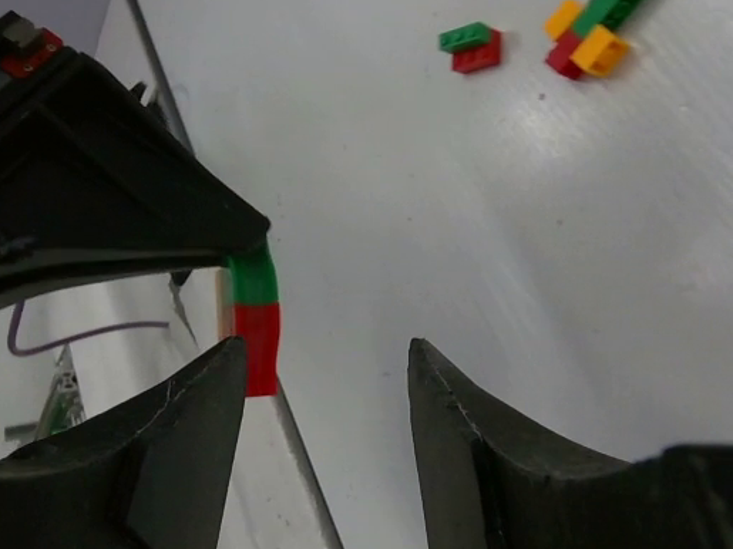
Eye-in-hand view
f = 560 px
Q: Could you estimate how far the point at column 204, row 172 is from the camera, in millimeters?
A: Roughly 187 mm.
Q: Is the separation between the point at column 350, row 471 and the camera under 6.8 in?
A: Nope
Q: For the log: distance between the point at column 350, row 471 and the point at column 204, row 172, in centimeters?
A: Roughly 25.2 cm in a straight line.
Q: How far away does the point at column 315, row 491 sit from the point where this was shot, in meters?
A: The depth is 0.402 m.
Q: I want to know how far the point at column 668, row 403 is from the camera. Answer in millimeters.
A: Estimated at 225 mm.
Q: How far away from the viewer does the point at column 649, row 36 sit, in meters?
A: Close to 0.227 m.
